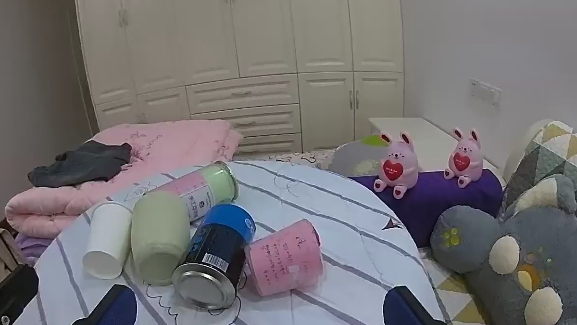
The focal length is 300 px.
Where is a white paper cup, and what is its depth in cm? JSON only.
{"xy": [107, 253], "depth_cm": 31.7}
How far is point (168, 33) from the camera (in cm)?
178.5
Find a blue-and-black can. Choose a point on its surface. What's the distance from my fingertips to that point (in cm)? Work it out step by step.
Where the fingertips would meet: at (260, 286), depth: about 12.9 cm
Blue-and-black can: at (208, 273), depth: about 26.2 cm
Forward = object depth - fingertip depth = 26.2 - 12.9 = 13.3 cm
Right of the fingertips: about -4.5 cm
Down from the fingertips: about 2.5 cm
Total distance = sqrt(forward^2 + right^2 + down^2) = sqrt(13.3^2 + (-4.5)^2 + 2.5^2) = 14.3 cm
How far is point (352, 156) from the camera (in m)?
1.308
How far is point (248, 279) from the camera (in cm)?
32.0
